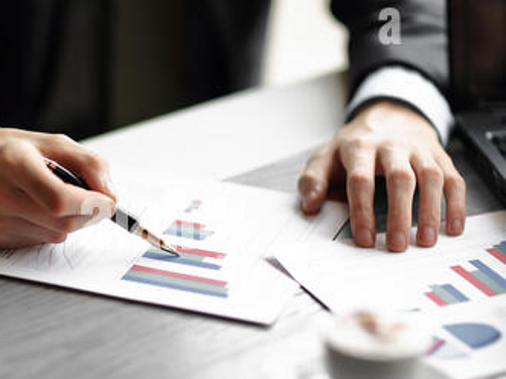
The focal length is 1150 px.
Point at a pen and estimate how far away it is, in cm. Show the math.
Pixel: (119, 212)
Opposite edges: (44, 159), (179, 256)
Size in the image = √((179 - 44)² + (256 - 159)²) = 166 px
Physical size ≈ 11.1 cm
Depth = focal length · physical size / size in the image = 1150 · 11.1 / 166 = 76.9 cm
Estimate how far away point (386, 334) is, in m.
0.590
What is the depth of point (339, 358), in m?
0.587
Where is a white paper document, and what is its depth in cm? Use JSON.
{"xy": [136, 267], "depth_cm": 74.6}
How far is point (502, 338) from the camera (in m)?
0.663
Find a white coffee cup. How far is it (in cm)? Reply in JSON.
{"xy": [372, 359], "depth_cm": 57.9}
